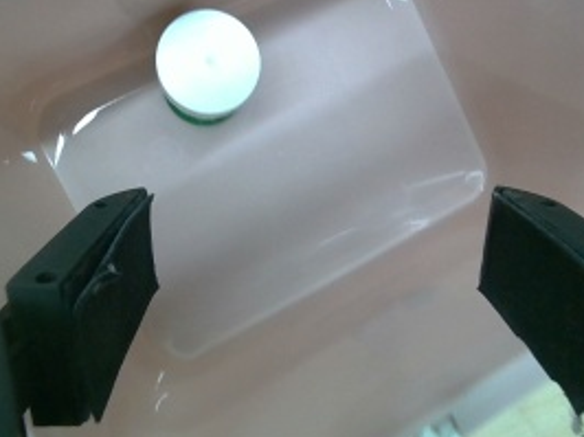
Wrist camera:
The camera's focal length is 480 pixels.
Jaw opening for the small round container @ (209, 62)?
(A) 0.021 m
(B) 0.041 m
(B) 0.041 m
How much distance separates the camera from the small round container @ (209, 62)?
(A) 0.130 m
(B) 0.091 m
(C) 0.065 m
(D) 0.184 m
(D) 0.184 m
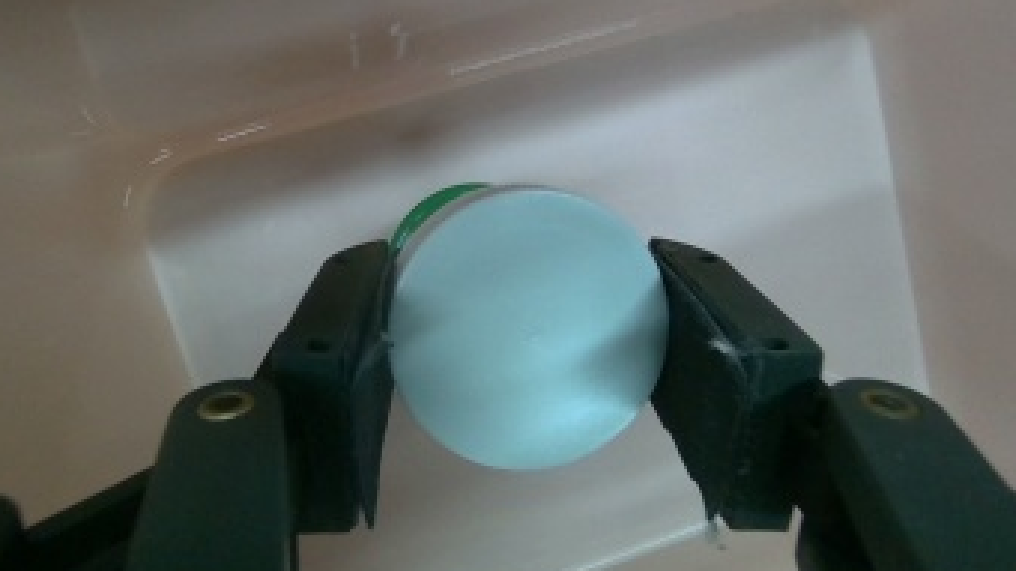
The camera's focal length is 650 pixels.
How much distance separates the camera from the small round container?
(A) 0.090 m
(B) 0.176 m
(A) 0.090 m
